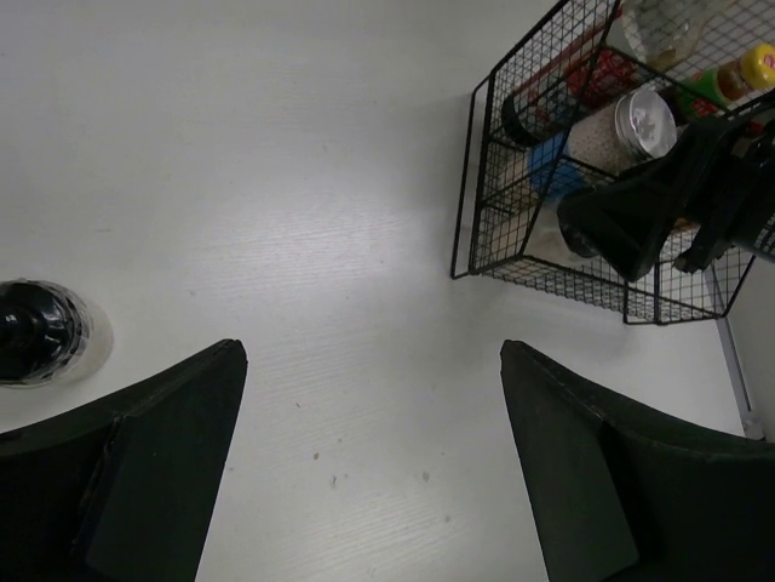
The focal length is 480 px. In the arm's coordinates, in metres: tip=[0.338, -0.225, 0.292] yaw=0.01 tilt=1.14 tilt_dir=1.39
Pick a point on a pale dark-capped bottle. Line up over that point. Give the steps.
Pale dark-capped bottle: pixel (36, 331)
Where the gripper would land: (259, 380)
Gap right in the image ≈ -0.131 m
Gap up in the image ≈ 0.019 m
Image right, in the arm's axes = (cos(yaw), sin(yaw)) = (cos(0.01), sin(0.01)) = (1.000, 0.010)
Image up, in the arm's axes = (-sin(yaw), cos(yaw)) = (-0.010, 1.000)
Move = gap right × image right + gap up × image up = -0.131 × (1.000, 0.010) + 0.019 × (-0.010, 1.000) = (-0.131, 0.018) m
New position = tip + move = (0.338, -0.225) + (-0.131, 0.018) = (0.207, -0.207) m
Distance to move = √((-0.131)² + 0.018²) = 0.132 m
Lined up before moving (within 0.02 m)? 0.132 ≥ 0.02, so no
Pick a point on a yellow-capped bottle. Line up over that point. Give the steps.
Yellow-capped bottle: pixel (739, 73)
Where the gripper would land: (259, 380)
Gap right in the image ≈ 0.330 m
Gap up in the image ≈ 0.236 m
Image right, in the arm's axes = (cos(yaw), sin(yaw)) = (cos(0.01), sin(0.01)) = (1.000, 0.010)
Image up, in the arm's axes = (-sin(yaw), cos(yaw)) = (-0.010, 1.000)
Move = gap right × image right + gap up × image up = 0.330 × (1.000, 0.010) + 0.236 × (-0.010, 1.000) = (0.328, 0.239) m
New position = tip + move = (0.338, -0.225) + (0.328, 0.239) = (0.666, 0.014) m
Distance to move = √(0.328² + 0.239²) = 0.406 m
Lined up before moving (within 0.02 m)? 0.406 ≥ 0.02, so no
